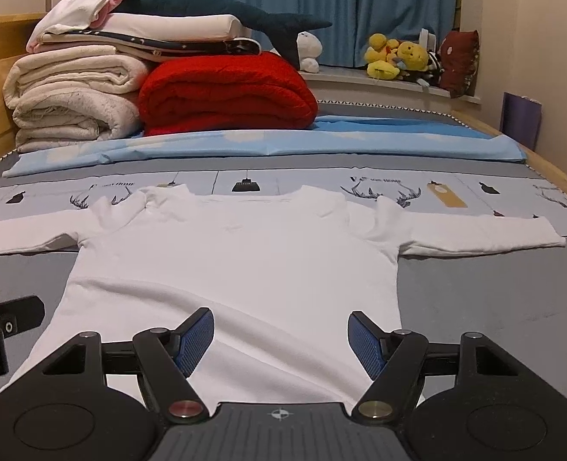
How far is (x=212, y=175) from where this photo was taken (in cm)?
70.7

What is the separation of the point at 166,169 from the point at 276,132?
0.35 m

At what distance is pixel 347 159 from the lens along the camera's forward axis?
800 mm

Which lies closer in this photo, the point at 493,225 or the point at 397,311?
the point at 397,311

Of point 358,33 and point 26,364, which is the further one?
point 358,33

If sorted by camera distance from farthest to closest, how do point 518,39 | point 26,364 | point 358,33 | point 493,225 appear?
point 358,33 → point 518,39 → point 493,225 → point 26,364

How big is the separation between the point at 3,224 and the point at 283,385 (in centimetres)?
67.7

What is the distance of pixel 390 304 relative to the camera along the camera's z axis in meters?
0.37

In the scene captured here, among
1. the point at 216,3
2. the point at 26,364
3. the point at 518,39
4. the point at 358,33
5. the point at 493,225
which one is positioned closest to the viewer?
the point at 26,364

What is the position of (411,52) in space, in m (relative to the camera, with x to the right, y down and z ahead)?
(0.638, -0.893, 1.346)

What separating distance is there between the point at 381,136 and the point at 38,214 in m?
0.94

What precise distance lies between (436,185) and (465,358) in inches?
28.14

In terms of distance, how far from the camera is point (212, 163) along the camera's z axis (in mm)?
772

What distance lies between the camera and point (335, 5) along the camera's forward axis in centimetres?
169.1

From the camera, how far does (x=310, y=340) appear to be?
0.33m

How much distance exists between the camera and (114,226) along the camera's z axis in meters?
0.51

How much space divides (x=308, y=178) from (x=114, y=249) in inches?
16.78

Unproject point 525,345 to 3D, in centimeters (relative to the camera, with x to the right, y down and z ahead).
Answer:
(30.7, 14.3, 30.2)

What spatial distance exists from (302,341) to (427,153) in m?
0.75

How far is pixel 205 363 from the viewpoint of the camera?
298 millimetres

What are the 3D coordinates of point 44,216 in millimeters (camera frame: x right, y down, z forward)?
(-501, -34, 541)

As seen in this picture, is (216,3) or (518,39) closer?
(216,3)

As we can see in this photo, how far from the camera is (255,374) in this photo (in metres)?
0.29
